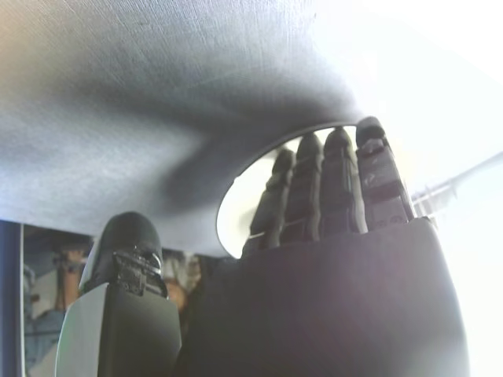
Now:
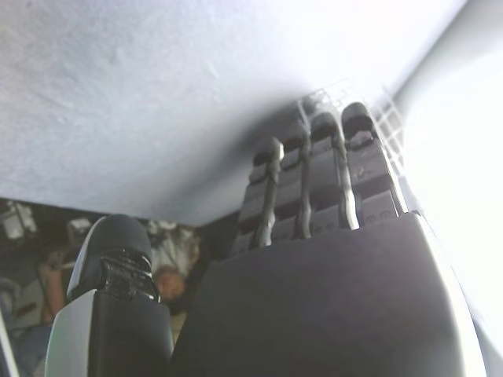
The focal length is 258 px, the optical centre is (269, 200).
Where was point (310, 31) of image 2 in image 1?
[430, 153]
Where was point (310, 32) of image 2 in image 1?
[430, 154]
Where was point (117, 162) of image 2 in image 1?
[204, 220]
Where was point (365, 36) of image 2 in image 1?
[474, 157]
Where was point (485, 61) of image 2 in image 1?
out of view
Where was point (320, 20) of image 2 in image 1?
[444, 147]
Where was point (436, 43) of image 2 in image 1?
out of view
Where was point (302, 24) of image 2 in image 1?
[427, 149]
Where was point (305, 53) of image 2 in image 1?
[415, 165]
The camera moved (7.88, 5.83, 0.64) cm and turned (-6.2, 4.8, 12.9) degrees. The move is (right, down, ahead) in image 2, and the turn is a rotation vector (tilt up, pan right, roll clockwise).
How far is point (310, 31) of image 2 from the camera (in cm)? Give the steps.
Match in image 1: (430, 153)
Lens distortion: small
With the camera's turn undone = (430, 153) rotated by (6.2, -4.8, -12.9) degrees = (389, 94)
Disparity in x = 389 − 310 = 79 px
Pixels from centre = 389 − 269 = 120 px
Depth = (focal length × move right − pixels from centre × move ahead) / disparity = (258 × 7.88 − 120 × 0.64) / 79 = (2033.04 − 76.8) / 79 = 1956.24 / 79 = 24.8 cm
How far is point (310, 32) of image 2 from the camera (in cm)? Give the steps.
Match in image 1: (430, 154)
Lens distortion: small
With the camera's turn undone = (430, 154) rotated by (6.2, -4.8, -12.9) degrees = (389, 95)
Disparity in x = 389 − 310 = 79 px
Pixels from centre = 389 − 269 = 120 px
Depth = (focal length × move right − pixels from centre × move ahead) / disparity = (258 × 7.88 − 120 × 0.64) / 79 = (2033.04 − 76.8) / 79 = 1956.24 / 79 = 24.8 cm
